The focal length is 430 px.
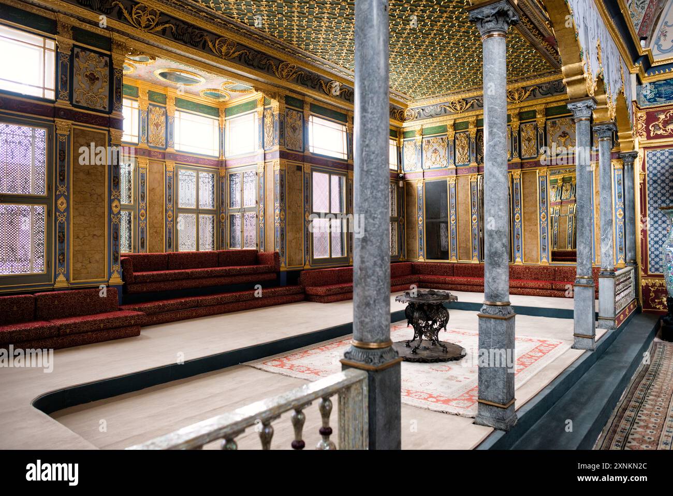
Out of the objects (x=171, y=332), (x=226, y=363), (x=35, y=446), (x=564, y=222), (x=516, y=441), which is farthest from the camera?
(x=564, y=222)

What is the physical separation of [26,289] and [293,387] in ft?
13.8

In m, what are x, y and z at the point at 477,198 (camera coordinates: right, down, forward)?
(4.02, -1.42, 12.26)

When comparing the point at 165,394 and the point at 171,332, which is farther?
the point at 171,332

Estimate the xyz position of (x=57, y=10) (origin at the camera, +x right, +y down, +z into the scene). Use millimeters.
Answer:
(-4006, -3407, 6160)

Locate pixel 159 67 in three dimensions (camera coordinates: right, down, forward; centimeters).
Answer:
(-373, -380, 904)

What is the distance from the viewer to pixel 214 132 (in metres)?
11.4

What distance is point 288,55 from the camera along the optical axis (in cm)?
939

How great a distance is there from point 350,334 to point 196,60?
584cm

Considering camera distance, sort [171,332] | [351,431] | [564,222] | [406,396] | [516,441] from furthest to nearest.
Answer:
[564,222], [171,332], [406,396], [516,441], [351,431]

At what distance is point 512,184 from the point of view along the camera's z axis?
11688mm

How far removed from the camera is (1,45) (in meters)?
5.90

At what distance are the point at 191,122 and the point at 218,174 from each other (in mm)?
1427

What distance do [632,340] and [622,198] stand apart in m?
4.06

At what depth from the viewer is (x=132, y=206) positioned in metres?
9.62

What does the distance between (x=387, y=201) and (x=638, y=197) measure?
9615 millimetres

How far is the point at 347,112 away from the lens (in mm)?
11703

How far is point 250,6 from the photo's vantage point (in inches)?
293

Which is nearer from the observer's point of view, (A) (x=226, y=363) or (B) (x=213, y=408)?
(B) (x=213, y=408)

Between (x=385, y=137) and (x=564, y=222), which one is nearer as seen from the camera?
(x=385, y=137)

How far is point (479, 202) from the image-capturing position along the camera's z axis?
12.2 metres

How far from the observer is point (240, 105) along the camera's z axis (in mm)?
10953
